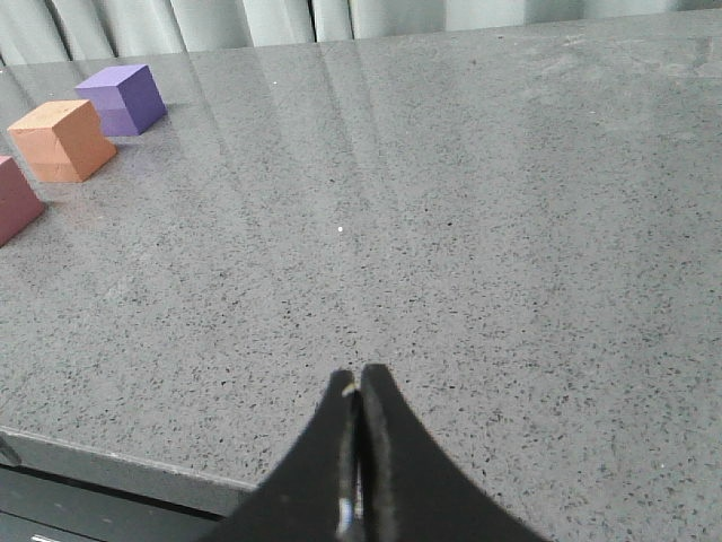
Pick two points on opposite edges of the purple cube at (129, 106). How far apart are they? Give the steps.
True size ≈ 8.4 cm
Edges: (105, 68), (144, 129)
Size in pixels = √((144 − 105)² + (129 − 68)²) = 72 px
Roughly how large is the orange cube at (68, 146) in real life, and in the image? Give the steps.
True size ≈ 8.8 cm
Edges: (41, 104), (87, 177)
Size in pixels = √((87 − 41)² + (177 − 104)²) = 86 px
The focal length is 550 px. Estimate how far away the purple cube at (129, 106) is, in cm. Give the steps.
Distance = focal length × true size ÷ size in pixels = 550 × 8.4 ÷ 72 = 64.2 cm
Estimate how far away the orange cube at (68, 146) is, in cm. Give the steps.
Distance = focal length × true size ÷ size in pixels = 550 × 8.8 ÷ 86 = 56.3 cm
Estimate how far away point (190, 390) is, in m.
0.33
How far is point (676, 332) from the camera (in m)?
0.29
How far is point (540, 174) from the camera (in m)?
0.43
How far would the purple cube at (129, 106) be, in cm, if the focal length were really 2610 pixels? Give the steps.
Distance = focal length × true size ÷ size in pixels = 2610 × 8.4 ÷ 72 = 304.5 cm
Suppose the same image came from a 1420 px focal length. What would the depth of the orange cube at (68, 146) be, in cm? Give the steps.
Distance = focal length × true size ÷ size in pixels = 1420 × 8.8 ÷ 86 = 145.3 cm
